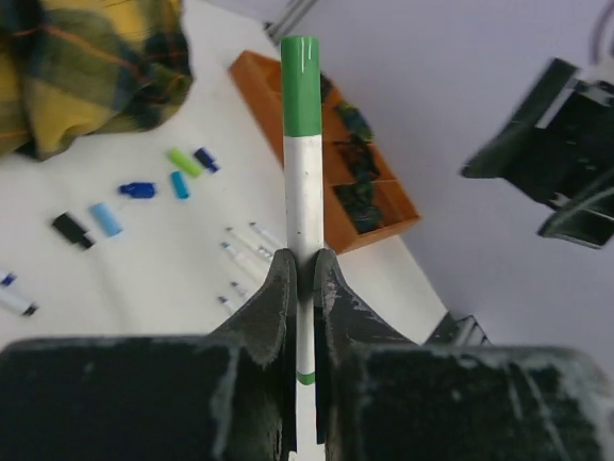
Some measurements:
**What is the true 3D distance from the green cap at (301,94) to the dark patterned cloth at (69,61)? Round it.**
24 cm

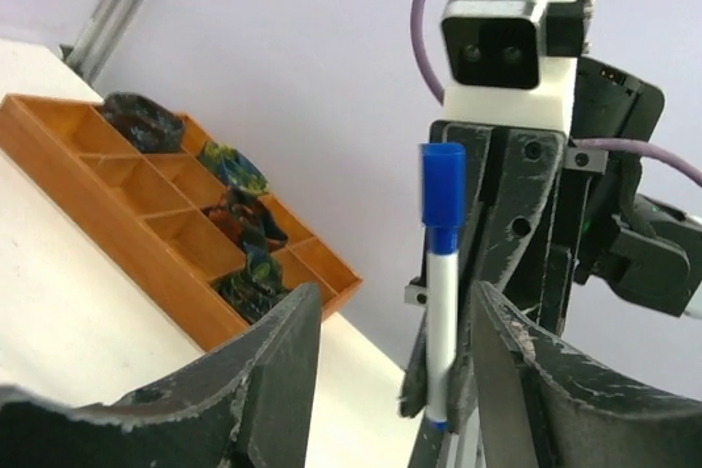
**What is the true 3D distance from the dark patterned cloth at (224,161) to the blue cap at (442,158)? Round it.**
54 cm

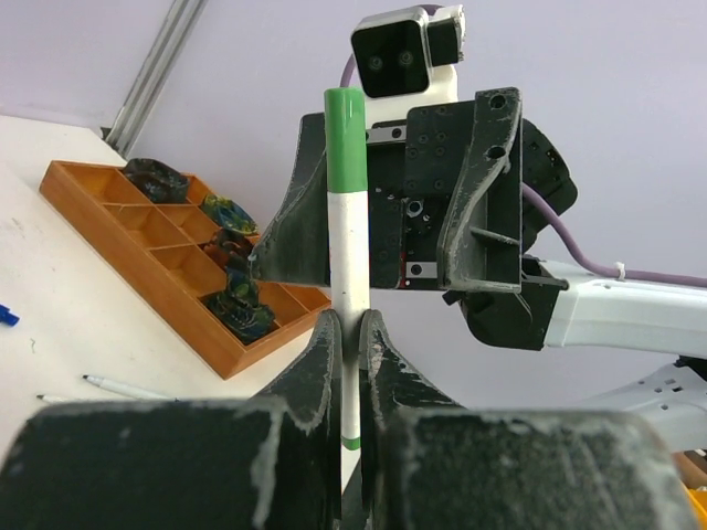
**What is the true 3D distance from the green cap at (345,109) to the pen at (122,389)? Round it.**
38 cm

